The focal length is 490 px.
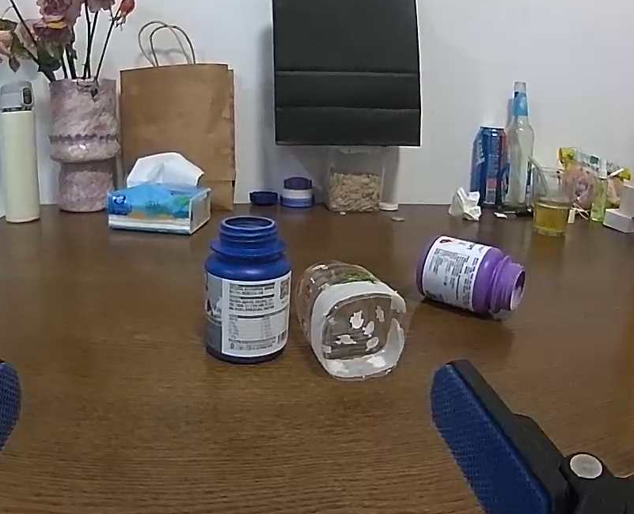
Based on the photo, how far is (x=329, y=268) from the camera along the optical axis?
37.1 cm

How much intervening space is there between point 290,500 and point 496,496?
0.534 ft

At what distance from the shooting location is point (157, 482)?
0.219m

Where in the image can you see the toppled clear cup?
[349, 317]

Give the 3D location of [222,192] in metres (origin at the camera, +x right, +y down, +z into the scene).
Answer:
(-0.165, -0.114, 0.843)

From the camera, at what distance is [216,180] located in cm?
83.7

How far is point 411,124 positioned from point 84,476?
0.729 meters

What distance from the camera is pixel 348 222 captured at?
0.797 m

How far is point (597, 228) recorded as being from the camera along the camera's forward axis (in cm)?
82.5

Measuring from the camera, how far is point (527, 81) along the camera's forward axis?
3.121 feet

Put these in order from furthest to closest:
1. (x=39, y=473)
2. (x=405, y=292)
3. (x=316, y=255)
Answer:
(x=316, y=255), (x=405, y=292), (x=39, y=473)

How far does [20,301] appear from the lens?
401 millimetres

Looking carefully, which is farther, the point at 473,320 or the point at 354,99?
the point at 354,99

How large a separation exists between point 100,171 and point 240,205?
26.4cm

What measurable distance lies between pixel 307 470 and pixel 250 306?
0.125 metres

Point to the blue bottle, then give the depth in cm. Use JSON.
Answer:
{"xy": [246, 293], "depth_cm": 32.5}

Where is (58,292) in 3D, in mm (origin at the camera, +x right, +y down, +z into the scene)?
(-254, 39, 434)

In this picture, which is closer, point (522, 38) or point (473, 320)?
point (473, 320)

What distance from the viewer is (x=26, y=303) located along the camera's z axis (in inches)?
15.84
